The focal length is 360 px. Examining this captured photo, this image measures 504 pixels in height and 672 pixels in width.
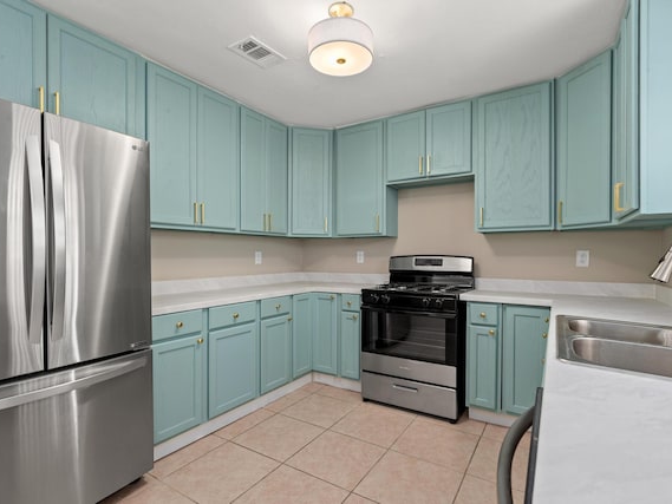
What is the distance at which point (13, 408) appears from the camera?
1.40m

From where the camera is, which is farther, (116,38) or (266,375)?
(266,375)

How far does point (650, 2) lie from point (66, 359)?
9.31 ft

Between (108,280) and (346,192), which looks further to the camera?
(346,192)

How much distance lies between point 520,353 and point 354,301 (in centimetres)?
132

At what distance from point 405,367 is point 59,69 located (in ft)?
9.32

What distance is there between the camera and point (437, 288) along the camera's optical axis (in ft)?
9.61

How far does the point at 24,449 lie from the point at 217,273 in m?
1.81

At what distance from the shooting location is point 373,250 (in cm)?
367

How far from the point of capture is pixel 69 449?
1552mm

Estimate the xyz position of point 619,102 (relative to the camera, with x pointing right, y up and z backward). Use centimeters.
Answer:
(152, 80, -188)

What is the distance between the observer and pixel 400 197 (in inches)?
139

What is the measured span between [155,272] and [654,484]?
2800mm

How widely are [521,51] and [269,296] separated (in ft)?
7.87

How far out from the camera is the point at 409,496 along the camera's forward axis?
1.81 m

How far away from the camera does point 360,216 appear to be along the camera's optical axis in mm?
3444

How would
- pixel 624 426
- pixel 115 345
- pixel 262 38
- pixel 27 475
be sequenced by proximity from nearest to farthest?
pixel 624 426 < pixel 27 475 < pixel 115 345 < pixel 262 38

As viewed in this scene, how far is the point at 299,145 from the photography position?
3.52 metres

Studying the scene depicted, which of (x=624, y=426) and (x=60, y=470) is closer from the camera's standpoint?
(x=624, y=426)

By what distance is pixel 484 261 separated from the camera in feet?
10.1

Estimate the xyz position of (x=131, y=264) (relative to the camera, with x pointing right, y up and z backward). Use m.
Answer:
(-1.02, -0.07, -1.80)

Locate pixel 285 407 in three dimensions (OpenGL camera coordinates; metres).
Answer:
(-0.40, -1.24, -2.84)

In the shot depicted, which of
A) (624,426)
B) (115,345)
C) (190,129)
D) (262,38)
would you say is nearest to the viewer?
(624,426)
